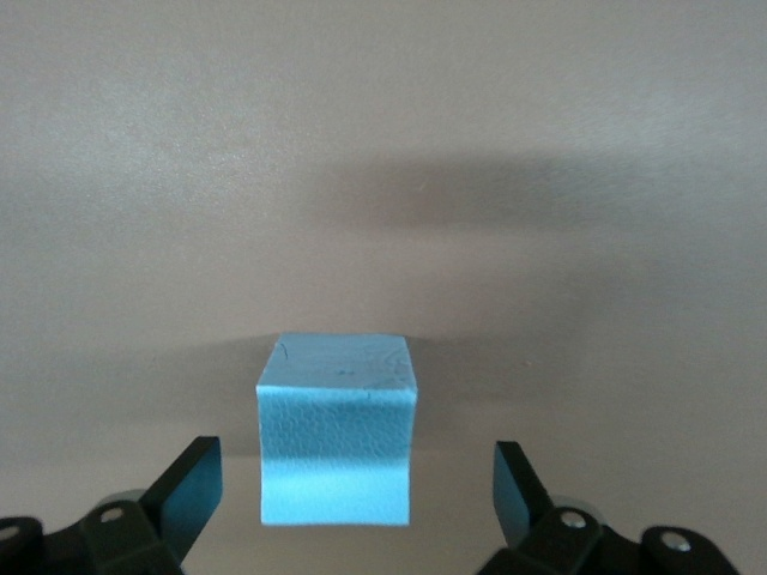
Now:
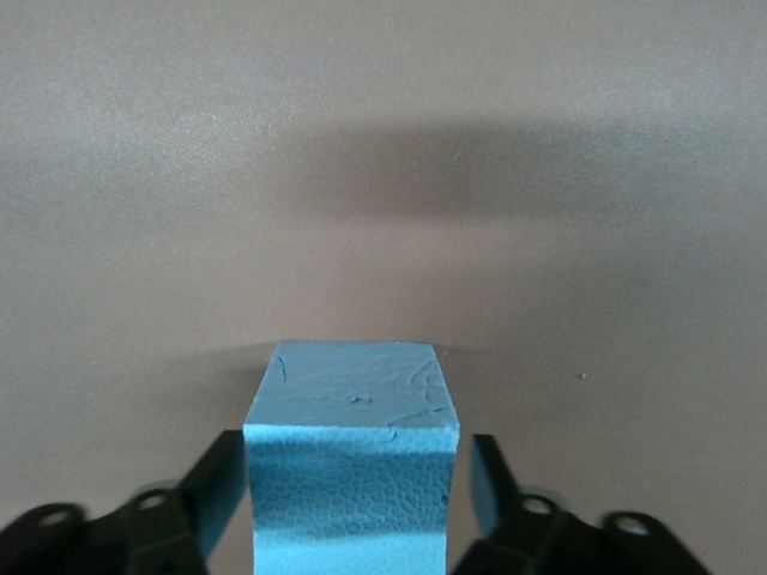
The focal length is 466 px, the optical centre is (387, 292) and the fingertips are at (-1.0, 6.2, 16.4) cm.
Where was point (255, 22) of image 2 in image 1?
[268, 86]
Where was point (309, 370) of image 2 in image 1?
[306, 353]
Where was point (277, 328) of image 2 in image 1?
[280, 323]
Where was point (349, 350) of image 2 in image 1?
[337, 339]
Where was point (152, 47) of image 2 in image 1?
[189, 104]
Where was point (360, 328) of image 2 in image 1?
[347, 323]
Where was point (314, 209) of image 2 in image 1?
[312, 227]
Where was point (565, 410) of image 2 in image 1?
[512, 391]
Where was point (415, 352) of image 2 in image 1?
[389, 341]
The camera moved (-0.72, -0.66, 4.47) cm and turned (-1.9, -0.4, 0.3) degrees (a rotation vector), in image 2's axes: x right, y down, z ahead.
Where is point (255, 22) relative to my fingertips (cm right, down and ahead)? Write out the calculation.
In image 1: (268, 86)
Lens distortion: small
Corrected for the turn = (268, 86) rotated by (1.9, 0.4, -0.3) degrees = (269, 68)
Disparity in y = 68 − 22 = 46 px
Pixels from centre = 68 − 292 = -224 px
Depth = (focal length × move down − pixels from centre × move ahead) / disparity = (466 × (-0.66) − (-224) × 4.47) / 46 = (-307.56 − (-1001.28)) / 46 = 693.72 / 46 = 15.1 cm
Right of the camera = (x − centre x) × depth / focal length = (255 − 387) × 15.1 / 466 = -4.3 cm
Down from the camera = (y − centre y) × depth / focal length = (22 − 292) × 15.1 / 466 = -8.7 cm
From the fingertips = (right, down, depth) − fingertips = (-4.3, -8.7, 15.1) − (-1.0, 6.2, 16.4) = (-3.3, -14.9, -1.3) cm
Is that point where the fingertips would close? no
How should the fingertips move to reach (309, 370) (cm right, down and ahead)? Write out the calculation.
In image 1: (306, 353)
Lens distortion: small
Corrected for the turn = (306, 353) rotated by (1.9, 0.4, -0.3) degrees = (310, 338)
Disparity in y = 338 − 370 = -32 px
Pixels from centre = 338 − 292 = 46 px
Depth = (focal length × move down − pixels from centre × move ahead) / disparity = (466 × (-0.66) − 46 × 4.47) / (-32) = (-307.56 − 205.62) / (-32) = -513.18 / (-32) = 16.0 cm
Right of the camera = (x − centre x) × depth / focal length = (309 − 387) × 16.0 / 466 = -2.7 cm
Down from the camera = (y − centre y) × depth / focal length = (370 − 292) × 16.0 / 466 = 2.7 cm
From the fingertips = (right, down, depth) − fingertips = (-2.7, 2.7, 16.0) − (-1.0, 6.2, 16.4) = (-1.7, -3.5, -0.4) cm
Is that point where the fingertips would close? no
